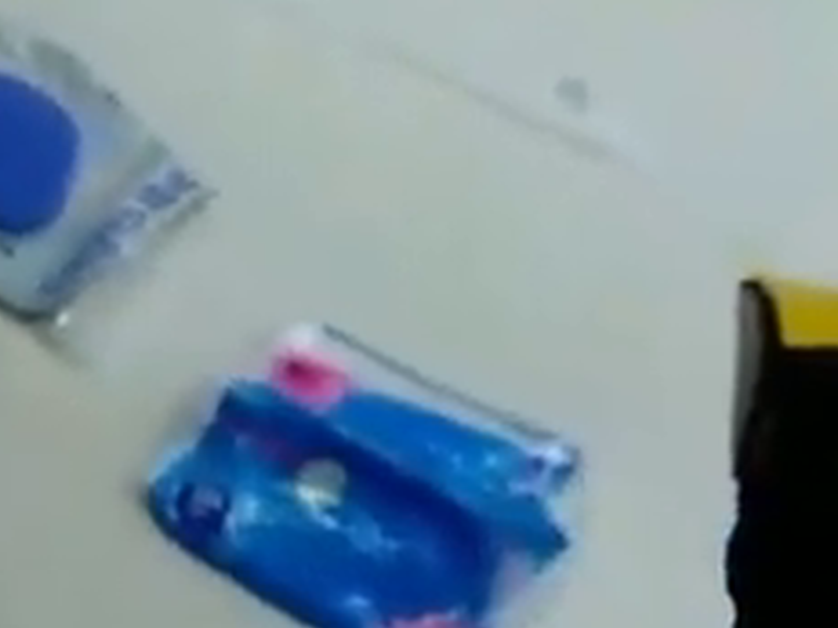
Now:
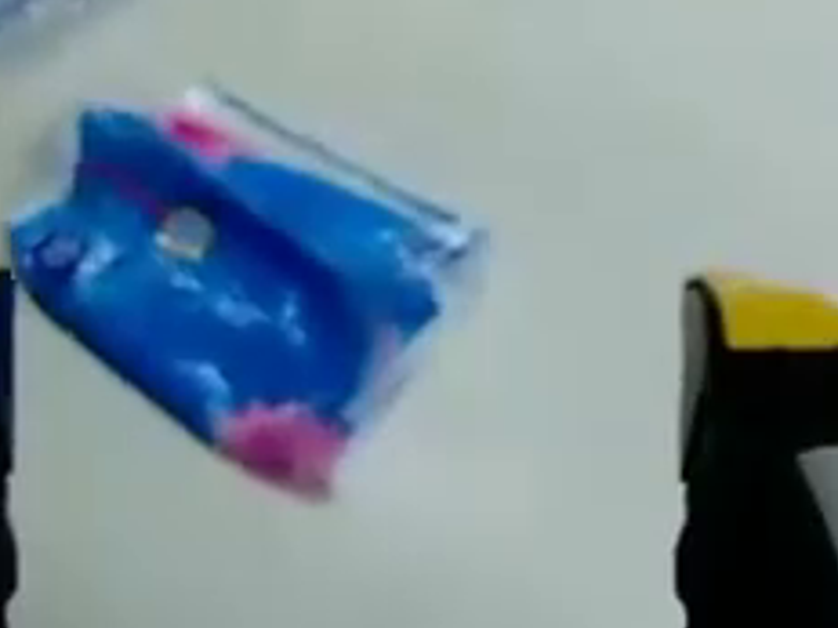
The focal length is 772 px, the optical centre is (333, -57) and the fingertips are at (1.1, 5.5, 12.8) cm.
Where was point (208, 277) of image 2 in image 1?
[345, 517]
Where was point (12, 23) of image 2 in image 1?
[103, 259]
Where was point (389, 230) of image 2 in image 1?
[494, 455]
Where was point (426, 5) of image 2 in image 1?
[497, 215]
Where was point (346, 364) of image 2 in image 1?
[477, 581]
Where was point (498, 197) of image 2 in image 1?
[585, 413]
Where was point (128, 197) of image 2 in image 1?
[262, 450]
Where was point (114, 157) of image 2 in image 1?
[251, 422]
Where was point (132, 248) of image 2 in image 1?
[273, 499]
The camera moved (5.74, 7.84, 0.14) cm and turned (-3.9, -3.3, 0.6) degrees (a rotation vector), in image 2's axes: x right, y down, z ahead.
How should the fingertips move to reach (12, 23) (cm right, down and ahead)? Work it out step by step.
Match in image 1: (103, 259)
Lens distortion: too large to triangulate
Depth by eye ≈ 29.6 cm
Right of the camera ≈ -13.2 cm
Down from the camera ≈ 3.3 cm
From the fingertips = (right, down, depth) − fingertips = (-13.2, 3.3, 29.6) − (1.1, 5.5, 12.8) = (-14.3, -2.2, 16.8) cm
Is that point where the fingertips would close? no
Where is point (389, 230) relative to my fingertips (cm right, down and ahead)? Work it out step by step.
Match in image 1: (494, 455)
Lens distortion: too large to triangulate
Depth by eye ≈ 24.1 cm
Right of the camera ≈ 1.8 cm
Down from the camera ≈ 9.5 cm
From the fingertips = (right, down, depth) − fingertips = (1.8, 9.5, 24.1) − (1.1, 5.5, 12.8) = (0.7, 4.0, 11.3) cm
Is that point where the fingertips would close? no
